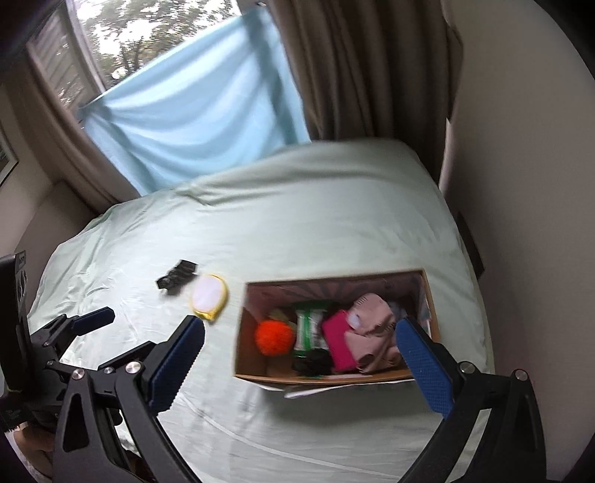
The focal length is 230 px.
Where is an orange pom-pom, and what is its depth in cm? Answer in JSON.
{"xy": [274, 337], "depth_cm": 37.4}
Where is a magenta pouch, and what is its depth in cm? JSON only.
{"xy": [338, 344], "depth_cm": 34.4}
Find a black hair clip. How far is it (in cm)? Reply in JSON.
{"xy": [177, 277], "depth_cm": 56.4}
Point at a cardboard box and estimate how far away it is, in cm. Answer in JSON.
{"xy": [427, 294], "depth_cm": 30.5}
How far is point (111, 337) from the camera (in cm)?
53.1
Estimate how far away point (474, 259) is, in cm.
59.8
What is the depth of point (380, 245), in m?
0.487
